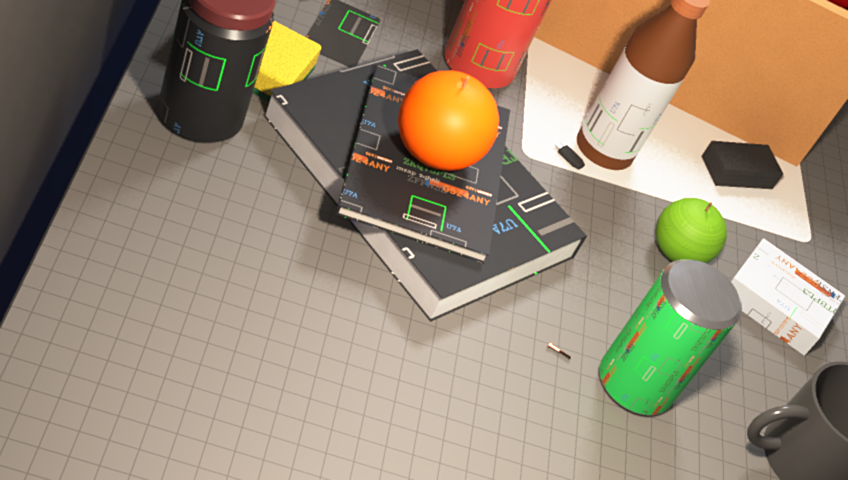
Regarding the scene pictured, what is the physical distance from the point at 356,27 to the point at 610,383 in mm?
436

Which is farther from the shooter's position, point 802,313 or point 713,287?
point 802,313

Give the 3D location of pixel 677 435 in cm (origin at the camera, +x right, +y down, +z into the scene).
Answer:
(20.0, 15.4, 103.1)

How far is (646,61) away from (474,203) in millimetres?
205

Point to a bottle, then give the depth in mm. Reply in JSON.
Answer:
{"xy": [641, 85], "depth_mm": 1148}

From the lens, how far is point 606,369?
40.58 inches

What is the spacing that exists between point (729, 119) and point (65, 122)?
645 mm

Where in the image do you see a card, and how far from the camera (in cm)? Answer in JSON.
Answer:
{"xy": [343, 32], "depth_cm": 123.0}

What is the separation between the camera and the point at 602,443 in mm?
1001

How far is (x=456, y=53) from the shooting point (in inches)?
48.23

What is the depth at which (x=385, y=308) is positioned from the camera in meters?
1.023

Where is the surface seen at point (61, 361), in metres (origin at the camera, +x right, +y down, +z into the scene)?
(-0.250, 0.084, 0.899)

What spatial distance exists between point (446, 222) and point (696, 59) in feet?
1.229

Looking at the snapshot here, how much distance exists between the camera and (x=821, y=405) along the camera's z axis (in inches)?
42.18

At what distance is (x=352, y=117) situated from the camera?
1.111 m

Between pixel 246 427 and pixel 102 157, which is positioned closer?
pixel 246 427

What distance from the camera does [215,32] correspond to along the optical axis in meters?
0.990

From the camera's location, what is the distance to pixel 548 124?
4.054 ft

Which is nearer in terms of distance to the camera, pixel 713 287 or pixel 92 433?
pixel 92 433
